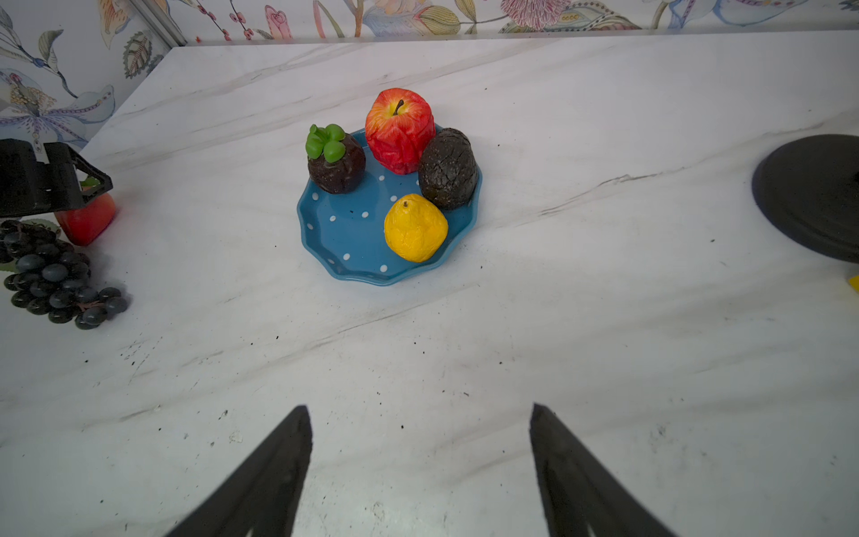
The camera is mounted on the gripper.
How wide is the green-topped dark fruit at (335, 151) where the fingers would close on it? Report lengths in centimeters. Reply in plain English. The width across the green-topped dark fruit at (335, 151) works out to 5.8 cm.
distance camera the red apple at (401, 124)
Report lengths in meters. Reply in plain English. The camera is separated from the red apple at (401, 124) by 0.284 m.
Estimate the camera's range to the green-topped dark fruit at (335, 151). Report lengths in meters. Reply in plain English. The distance from the camera to the green-topped dark fruit at (335, 151) is 0.296 m.
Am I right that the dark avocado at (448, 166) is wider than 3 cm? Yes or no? Yes.
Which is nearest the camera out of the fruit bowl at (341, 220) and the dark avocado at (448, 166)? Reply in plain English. Comparing how far the fruit bowl at (341, 220) and the dark avocado at (448, 166) are from the camera, the nearer is the dark avocado.
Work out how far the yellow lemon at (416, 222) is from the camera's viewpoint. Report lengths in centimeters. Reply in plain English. The range from the camera to the yellow lemon at (416, 222) is 25.1 cm.
